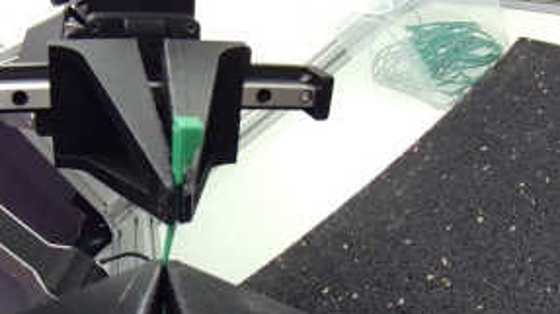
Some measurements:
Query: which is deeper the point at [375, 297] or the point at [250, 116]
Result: the point at [250, 116]
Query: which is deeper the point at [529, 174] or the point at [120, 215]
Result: the point at [120, 215]
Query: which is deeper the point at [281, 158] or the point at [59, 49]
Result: the point at [281, 158]
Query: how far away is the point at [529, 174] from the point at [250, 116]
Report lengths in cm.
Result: 53.9 cm
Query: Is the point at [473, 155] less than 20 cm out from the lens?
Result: no
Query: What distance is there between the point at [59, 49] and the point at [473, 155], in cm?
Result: 40.9 cm
